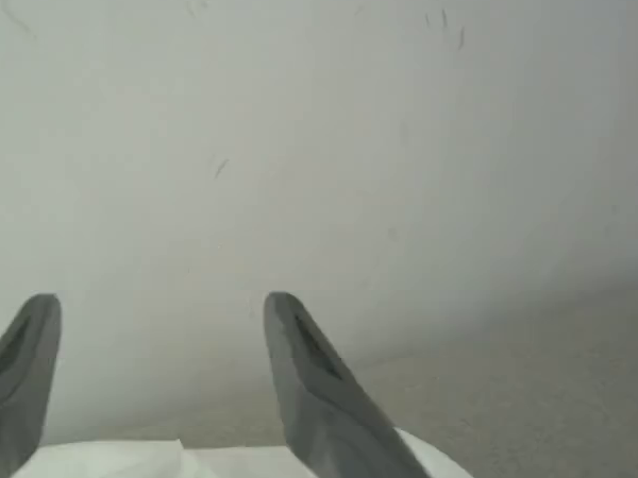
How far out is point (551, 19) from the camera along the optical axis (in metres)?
0.402

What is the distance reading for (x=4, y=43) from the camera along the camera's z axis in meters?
0.246

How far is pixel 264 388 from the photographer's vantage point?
0.450 meters

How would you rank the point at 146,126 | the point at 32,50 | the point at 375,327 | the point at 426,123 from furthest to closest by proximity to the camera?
1. the point at 375,327
2. the point at 426,123
3. the point at 146,126
4. the point at 32,50

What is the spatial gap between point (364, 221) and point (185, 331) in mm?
158

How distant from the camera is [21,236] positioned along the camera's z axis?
29.6 centimetres

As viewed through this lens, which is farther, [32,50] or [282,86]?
[282,86]

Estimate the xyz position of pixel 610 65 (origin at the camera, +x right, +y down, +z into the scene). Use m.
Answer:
(0.212, -0.130, 0.447)

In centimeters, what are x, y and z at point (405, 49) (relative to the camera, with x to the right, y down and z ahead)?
(5.4, -12.2, 36.0)

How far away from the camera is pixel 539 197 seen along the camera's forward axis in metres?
0.481

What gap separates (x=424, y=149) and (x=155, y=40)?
0.209 meters

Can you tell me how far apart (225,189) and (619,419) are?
0.291 metres

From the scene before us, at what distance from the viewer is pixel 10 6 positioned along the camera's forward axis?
239mm

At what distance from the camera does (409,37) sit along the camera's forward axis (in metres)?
0.358

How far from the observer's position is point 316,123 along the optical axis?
1.166 feet

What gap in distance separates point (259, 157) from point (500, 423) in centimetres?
22.6

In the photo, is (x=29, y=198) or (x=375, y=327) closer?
(x=29, y=198)

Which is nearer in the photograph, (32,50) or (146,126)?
(32,50)

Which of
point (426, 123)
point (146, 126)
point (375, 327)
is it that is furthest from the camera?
point (375, 327)

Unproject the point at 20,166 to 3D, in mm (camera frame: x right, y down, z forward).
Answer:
(-173, -43, 277)

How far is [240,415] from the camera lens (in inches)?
16.29

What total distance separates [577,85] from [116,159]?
1.134 ft

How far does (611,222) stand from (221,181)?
373 mm
